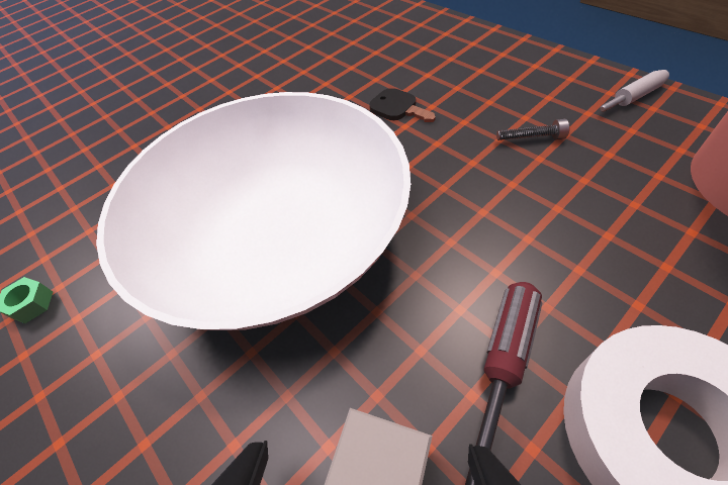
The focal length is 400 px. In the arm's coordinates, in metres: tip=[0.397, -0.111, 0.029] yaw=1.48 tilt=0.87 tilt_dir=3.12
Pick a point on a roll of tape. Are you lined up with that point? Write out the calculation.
Roll of tape: at (689, 377)
Spot straight below the gripper: (373, 462)
Gap right in the image ≈ 0.110 m
Gap up in the image ≈ 0.024 m
Image right, in the arm's axes = (cos(yaw), sin(yaw)) = (cos(1.48), sin(1.48)) = (0.091, 0.996)
Image up, in the arm's axes = (-sin(yaw), cos(yaw)) = (-0.996, 0.091)
Move = gap right × image right + gap up × image up = 0.110 × (0.091, 0.996) + 0.024 × (-0.996, 0.091) = (-0.014, 0.112) m
New position = tip + move = (0.397, -0.111) + (-0.014, 0.112) = (0.383, 0.001) m
Length of the move = √((-0.014)² + 0.112²) = 0.113 m
Lined up (within 0.02 m)? 0.113 ≥ 0.02, so no
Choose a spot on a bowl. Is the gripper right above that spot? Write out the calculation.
Bowl: at (254, 211)
Spot straight below the gripper: (373, 462)
Gap right in the image ≈ -0.065 m
Gap up in the image ≈ 0.124 m
Image right, in the arm's axes = (cos(yaw), sin(yaw)) = (cos(1.48), sin(1.48)) = (0.091, 0.996)
Image up, in the arm's axes = (-sin(yaw), cos(yaw)) = (-0.996, 0.091)
Move = gap right × image right + gap up × image up = -0.065 × (0.091, 0.996) + 0.124 × (-0.996, 0.091) = (-0.129, -0.053) m
New position = tip + move = (0.397, -0.111) + (-0.129, -0.053) = (0.268, -0.164) m
Length of the move = √((-0.129)² + (-0.053)²) = 0.139 m
Lined up (within 0.02 m)? 0.139 ≥ 0.02, so no
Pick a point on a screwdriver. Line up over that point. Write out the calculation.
Screwdriver: at (509, 353)
Spot straight below the gripper: (373, 462)
Gap right in the image ≈ 0.053 m
Gap up in the image ≈ 0.035 m
Image right, in the arm's axes = (cos(yaw), sin(yaw)) = (cos(1.48), sin(1.48)) = (0.091, 0.996)
Image up, in the arm's axes = (-sin(yaw), cos(yaw)) = (-0.996, 0.091)
Move = gap right × image right + gap up × image up = 0.053 × (0.091, 0.996) + 0.035 × (-0.996, 0.091) = (-0.030, 0.056) m
New position = tip + move = (0.397, -0.111) + (-0.030, 0.056) = (0.367, -0.055) m
Length of the move = √((-0.030)² + 0.056²) = 0.064 m
Lined up to begin with (within 0.02 m)? 0.064 ≥ 0.02, so no
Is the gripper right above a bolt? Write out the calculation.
Bolt: at (553, 130)
Spot straight below the gripper: (373, 462)
Gap right in the image ≈ 0.107 m
Gap up in the image ≈ 0.170 m
Image right, in the arm's axes = (cos(yaw), sin(yaw)) = (cos(1.48), sin(1.48)) = (0.091, 0.996)
Image up, in the arm's axes = (-sin(yaw), cos(yaw)) = (-0.996, 0.091)
Move = gap right × image right + gap up × image up = 0.107 × (0.091, 0.996) + 0.170 × (-0.996, 0.091) = (-0.160, 0.122) m
New position = tip + move = (0.397, -0.111) + (-0.160, 0.122) = (0.237, 0.011) m
Length of the move = √((-0.160)² + 0.122²) = 0.201 m
Lined up (within 0.02 m)? 0.201 ≥ 0.02, so no
